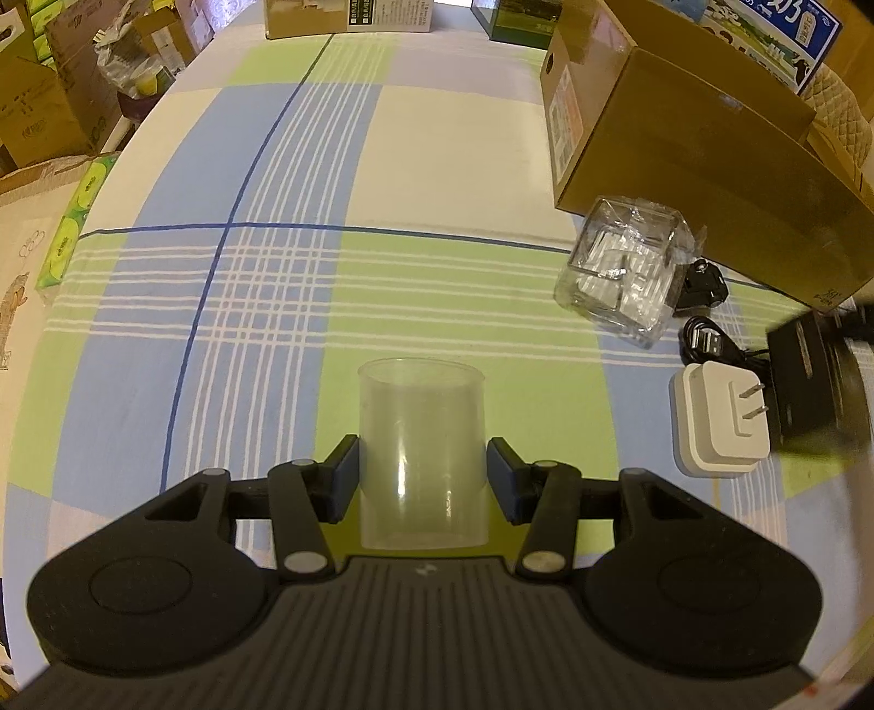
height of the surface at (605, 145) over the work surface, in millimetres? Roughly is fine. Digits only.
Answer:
63
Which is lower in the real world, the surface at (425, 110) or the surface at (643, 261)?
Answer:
surface at (425, 110)
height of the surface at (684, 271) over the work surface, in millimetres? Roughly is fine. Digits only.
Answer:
23
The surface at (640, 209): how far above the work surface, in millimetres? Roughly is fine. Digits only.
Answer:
39
